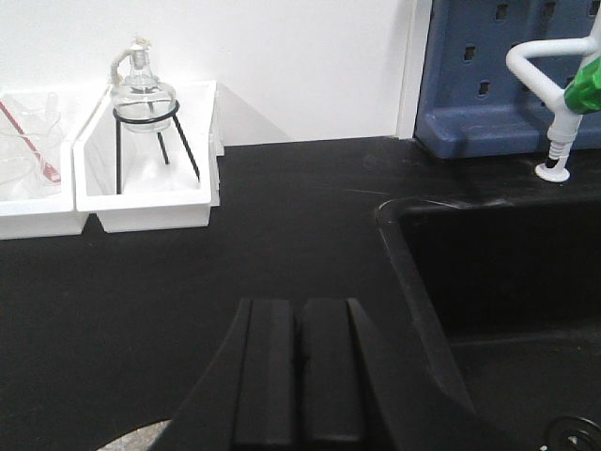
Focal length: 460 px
The depth of the surface at (140, 349) is 44.8 centimeters.
Measured from the camera, the farther of the surface at (562, 190) and the surface at (76, 396) is the surface at (562, 190).
Of the surface at (187, 31) and the surface at (545, 342), the one nearer the lens is the surface at (187, 31).
In this image, the depth of the surface at (520, 384) is roughly 70.8 centimeters.
The distance between the lens and the surface at (551, 227) is 64.2 centimeters.
Measured point to point, the surface at (545, 342) and the surface at (187, 31) are 72.7 centimeters apart.
Going straight from the surface at (551, 227) to the surface at (520, 384) covers 24.7 centimeters.
